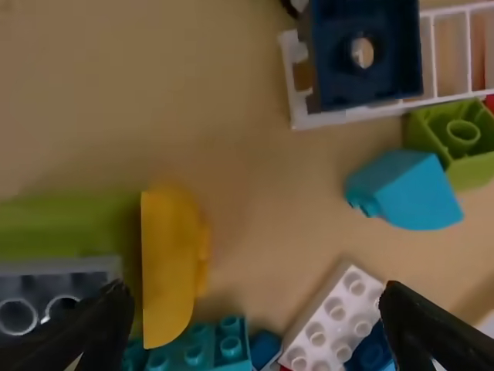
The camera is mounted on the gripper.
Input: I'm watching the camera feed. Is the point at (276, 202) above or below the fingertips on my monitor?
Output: The point at (276, 202) appears above the fingertips in the 2D image.
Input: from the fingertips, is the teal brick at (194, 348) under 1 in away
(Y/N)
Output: N.
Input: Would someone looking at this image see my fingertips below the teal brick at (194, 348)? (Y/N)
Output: N.
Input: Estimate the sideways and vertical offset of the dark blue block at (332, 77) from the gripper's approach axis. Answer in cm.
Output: It's 2.4 cm to the right and 6.2 cm up.
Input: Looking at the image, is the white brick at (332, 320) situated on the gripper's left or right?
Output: I'd say right.
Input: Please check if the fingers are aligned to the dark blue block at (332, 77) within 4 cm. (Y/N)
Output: N.
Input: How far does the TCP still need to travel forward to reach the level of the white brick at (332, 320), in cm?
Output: Looks like 3.6 cm.
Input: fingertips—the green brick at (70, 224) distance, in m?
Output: Something like 0.080 m.
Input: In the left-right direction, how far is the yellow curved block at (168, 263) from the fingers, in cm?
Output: I'd say 3.4 cm to the left.
